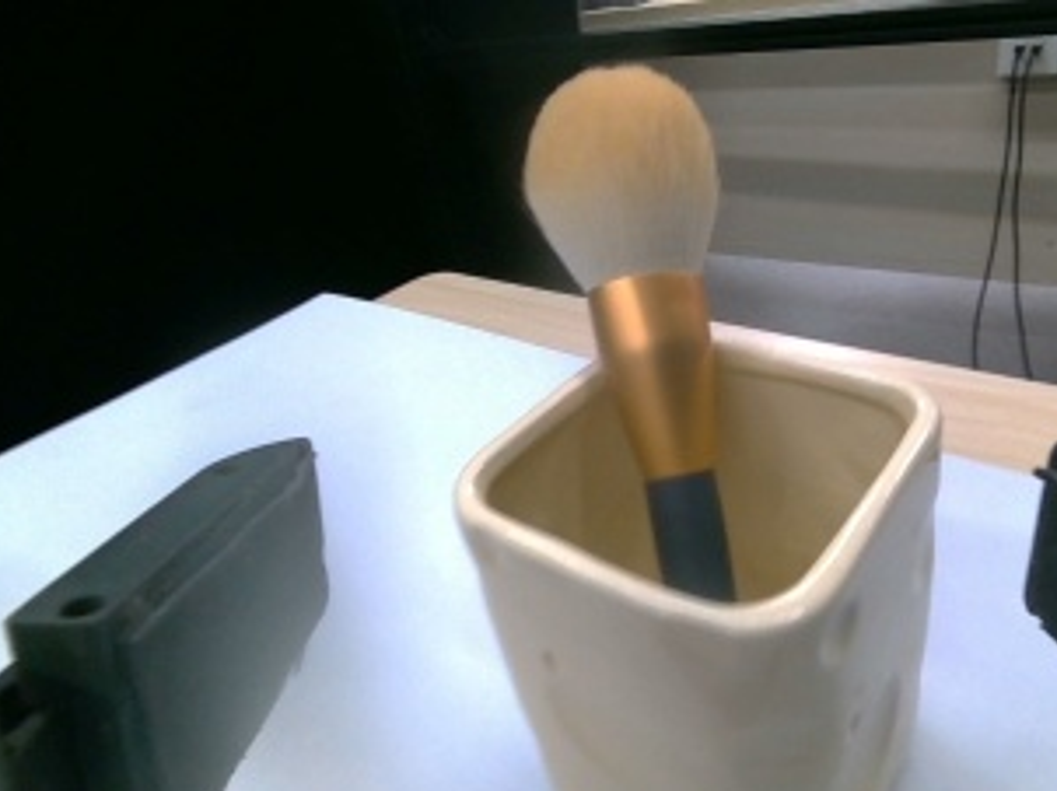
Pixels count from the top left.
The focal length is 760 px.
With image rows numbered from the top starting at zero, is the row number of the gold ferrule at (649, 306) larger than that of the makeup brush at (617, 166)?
yes
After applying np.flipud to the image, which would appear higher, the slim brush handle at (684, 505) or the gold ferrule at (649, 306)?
the slim brush handle
